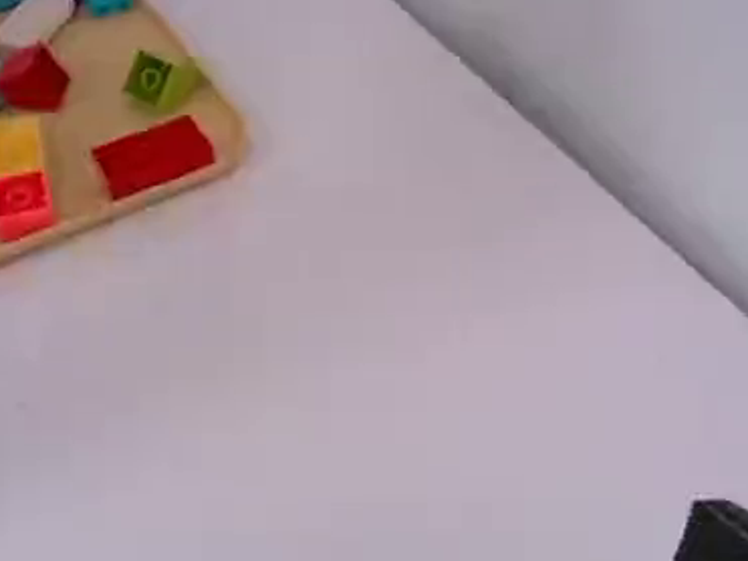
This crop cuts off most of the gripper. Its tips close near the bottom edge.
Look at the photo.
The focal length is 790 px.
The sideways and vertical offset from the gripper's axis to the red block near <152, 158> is 8.8 cm left and 7.5 cm down.
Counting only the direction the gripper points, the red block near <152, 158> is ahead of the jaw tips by 36.8 cm.
